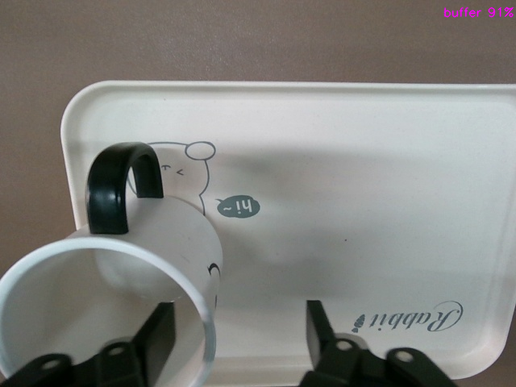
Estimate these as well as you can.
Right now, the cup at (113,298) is 10 cm from the gripper tips.
